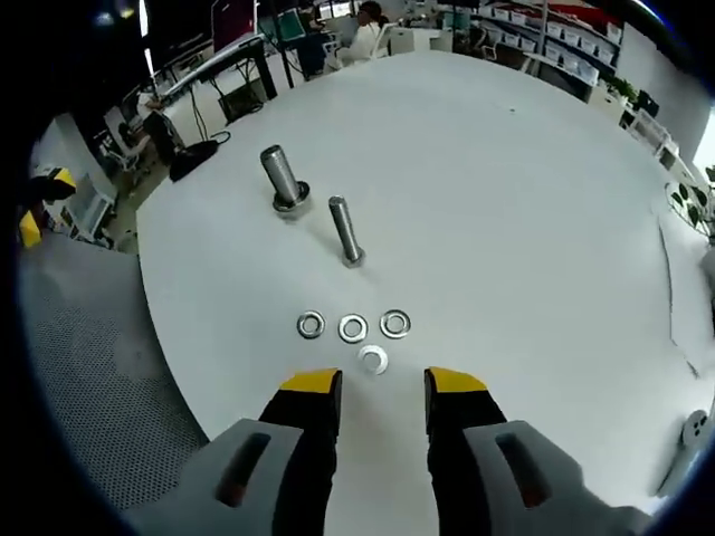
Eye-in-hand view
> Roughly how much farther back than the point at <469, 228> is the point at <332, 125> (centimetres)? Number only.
11.0
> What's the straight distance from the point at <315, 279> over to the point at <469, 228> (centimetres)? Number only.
12.9
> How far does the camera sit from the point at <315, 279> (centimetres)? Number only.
17.1
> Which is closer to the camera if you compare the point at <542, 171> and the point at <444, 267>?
point at <444, 267>
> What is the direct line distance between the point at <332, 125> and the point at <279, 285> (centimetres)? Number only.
24.6
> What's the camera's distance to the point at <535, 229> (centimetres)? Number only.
17.2
